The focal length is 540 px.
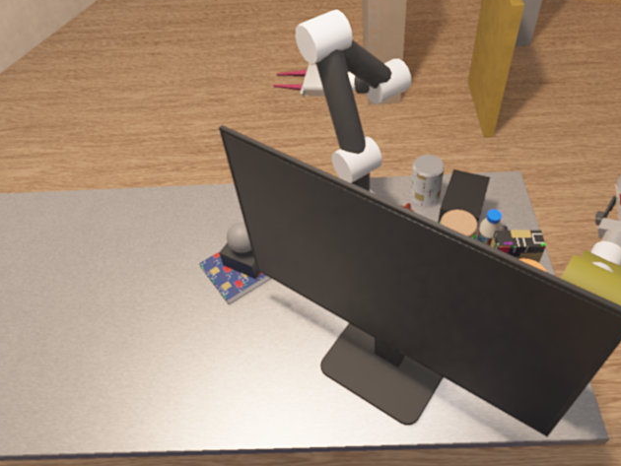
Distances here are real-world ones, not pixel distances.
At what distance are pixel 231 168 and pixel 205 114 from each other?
2061mm

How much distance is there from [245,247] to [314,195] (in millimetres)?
394

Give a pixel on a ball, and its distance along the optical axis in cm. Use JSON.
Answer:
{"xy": [239, 237], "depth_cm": 114.5}

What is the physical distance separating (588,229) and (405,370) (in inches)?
59.55

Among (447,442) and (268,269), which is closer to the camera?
(447,442)

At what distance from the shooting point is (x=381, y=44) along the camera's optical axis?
253.1 centimetres

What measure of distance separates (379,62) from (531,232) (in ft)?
1.59

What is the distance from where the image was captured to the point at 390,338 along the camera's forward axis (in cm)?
96.7

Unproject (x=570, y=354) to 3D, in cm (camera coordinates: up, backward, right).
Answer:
(-15.6, -68.6, 33.5)

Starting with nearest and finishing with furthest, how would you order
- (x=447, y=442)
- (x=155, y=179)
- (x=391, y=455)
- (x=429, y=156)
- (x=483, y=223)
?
(x=447, y=442), (x=483, y=223), (x=429, y=156), (x=391, y=455), (x=155, y=179)

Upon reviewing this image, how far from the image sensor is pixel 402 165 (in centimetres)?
250.5

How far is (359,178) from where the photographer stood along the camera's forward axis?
3.980ft

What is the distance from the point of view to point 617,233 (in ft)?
3.56

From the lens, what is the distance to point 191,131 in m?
2.77

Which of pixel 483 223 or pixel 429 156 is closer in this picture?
pixel 483 223

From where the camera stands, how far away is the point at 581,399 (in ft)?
3.27

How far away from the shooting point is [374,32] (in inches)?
97.67

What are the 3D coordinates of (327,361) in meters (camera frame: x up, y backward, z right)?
(-0.256, -1.080, 0.034)

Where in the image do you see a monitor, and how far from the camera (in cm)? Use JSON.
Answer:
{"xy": [420, 296], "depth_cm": 81.0}
